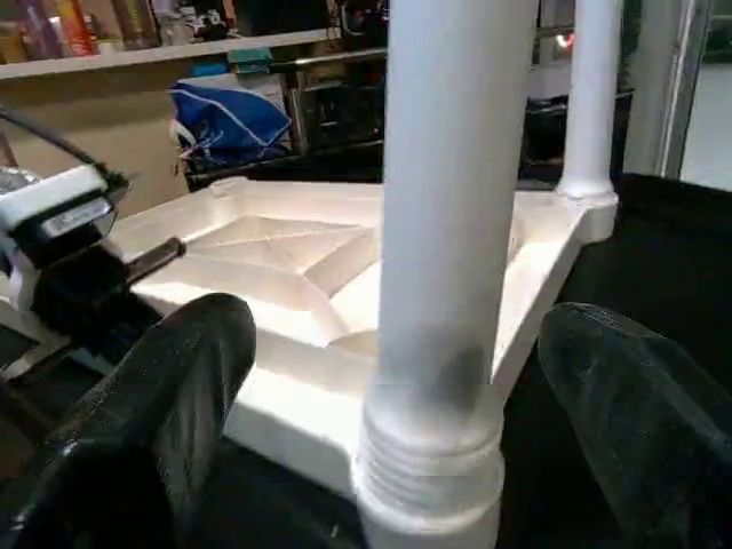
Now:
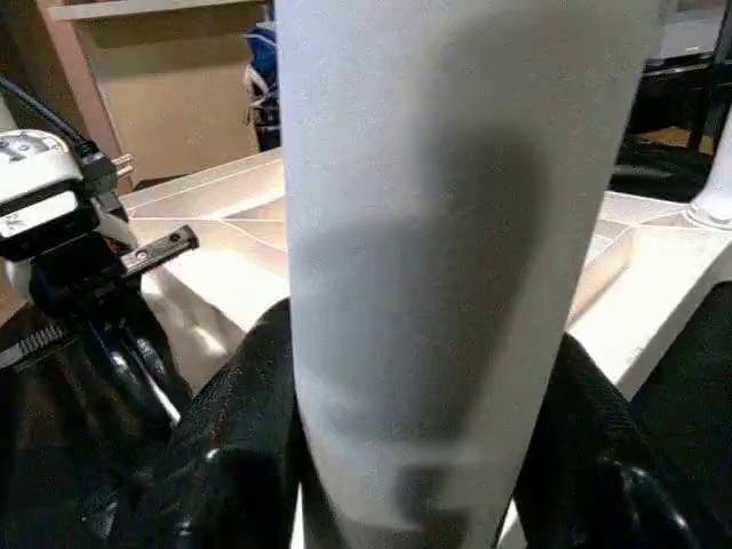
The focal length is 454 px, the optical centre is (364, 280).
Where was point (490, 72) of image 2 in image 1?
out of view
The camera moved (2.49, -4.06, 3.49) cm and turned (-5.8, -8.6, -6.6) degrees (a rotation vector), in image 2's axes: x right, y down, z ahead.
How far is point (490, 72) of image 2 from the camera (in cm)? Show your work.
Match in image 1: out of view, so can't triangulate
Estimated depth ≈ 4.3 cm
